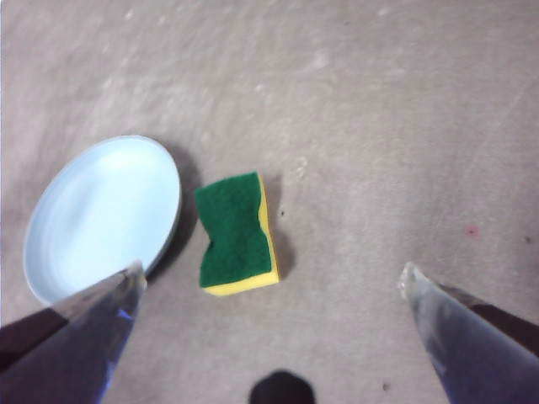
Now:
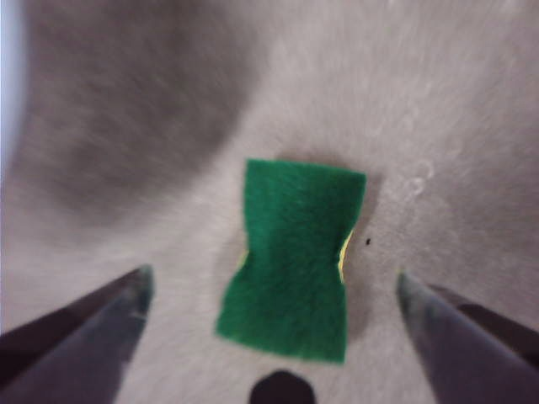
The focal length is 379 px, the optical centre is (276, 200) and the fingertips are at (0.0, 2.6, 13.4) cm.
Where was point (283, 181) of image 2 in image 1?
[213, 192]
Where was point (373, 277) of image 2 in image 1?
[291, 230]
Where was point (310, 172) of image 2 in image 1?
[226, 182]
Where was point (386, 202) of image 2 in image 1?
[286, 188]
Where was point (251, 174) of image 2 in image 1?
[198, 198]
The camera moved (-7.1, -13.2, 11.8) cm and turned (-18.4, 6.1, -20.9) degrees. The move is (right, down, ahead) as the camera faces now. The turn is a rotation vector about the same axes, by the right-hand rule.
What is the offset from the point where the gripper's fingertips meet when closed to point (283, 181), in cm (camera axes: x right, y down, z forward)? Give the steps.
Match in image 1: (213, 192)
Lens distortion: small
With the camera's turn undone = (213, 192) rotated by (18.4, -6.1, 20.9) degrees = (196, 33)
Parallax in y = 33 − 181 = -148 px
Pixels from centre = 33 − 200 = -167 px
Depth = (focal length × move down − pixels from centre × move ahead) / parallax = (379 × (-13.2) − (-167) × 11.8) / (-148) = (-5002.8 − (-1970.6)) / (-148) = -3032.2 / (-148) = 20.5 cm
Right of the camera = (x − centre x) × depth / focal length = (283 − 276) × 20.5 / 379 = 0.4 cm
Down from the camera = (y − centre y) × depth / focal length = (181 − 200) × 20.5 / 379 = -1.0 cm
Offset = (right, down, depth) − fingertips = (0.4, -1.0, 20.5) − (0.0, 2.6, 13.4) = (0.4, -3.6, 7.1) cm
Between the fingers? no
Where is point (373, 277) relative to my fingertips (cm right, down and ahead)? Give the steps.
Match in image 1: (291, 230)
Lens distortion: small
With the camera's turn undone = (291, 230) rotated by (18.4, -6.1, 20.9) degrees = (262, 105)
Parallax in y = 105 − 277 = -172 px
Pixels from centre = 105 − 200 = -95 px
Depth = (focal length × move down − pixels from centre × move ahead) / parallax = (379 × (-13.2) − (-95) × 11.8) / (-172) = (-5002.8 − (-1121)) / (-172) = -3881.8 / (-172) = 22.6 cm
Right of the camera = (x − centre x) × depth / focal length = (373 − 276) × 22.6 / 379 = 5.8 cm
Down from the camera = (y − centre y) × depth / focal length = (277 − 200) × 22.6 / 379 = 4.6 cm
Offset = (right, down, depth) − fingertips = (5.8, 4.6, 22.6) − (0.0, 2.6, 13.4) = (5.8, 2.0, 9.2) cm
Between the fingers? no
